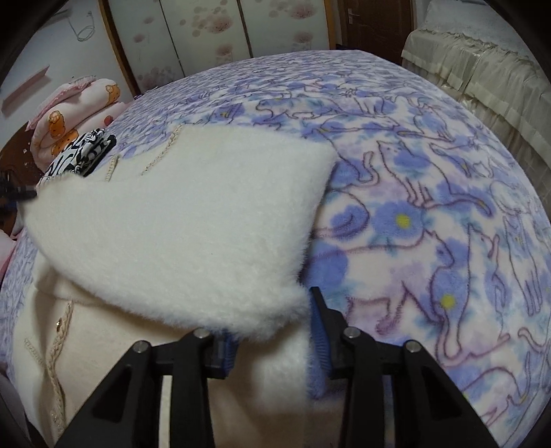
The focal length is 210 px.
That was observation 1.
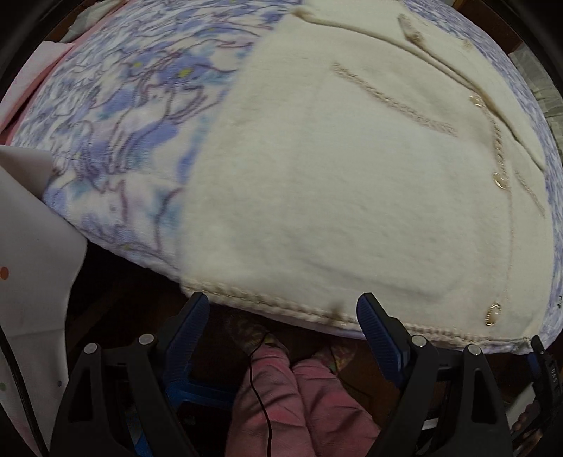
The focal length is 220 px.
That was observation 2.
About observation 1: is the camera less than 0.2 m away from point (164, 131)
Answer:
no
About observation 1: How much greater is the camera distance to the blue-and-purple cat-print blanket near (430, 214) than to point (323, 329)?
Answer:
Roughly 0.06 m.
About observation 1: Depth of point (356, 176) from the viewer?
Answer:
That's 0.19 m.
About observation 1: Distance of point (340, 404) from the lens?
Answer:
Estimated at 0.09 m.
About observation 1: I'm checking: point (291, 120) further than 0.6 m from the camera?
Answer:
no
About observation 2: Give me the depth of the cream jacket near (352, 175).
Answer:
Around 0.13 m.
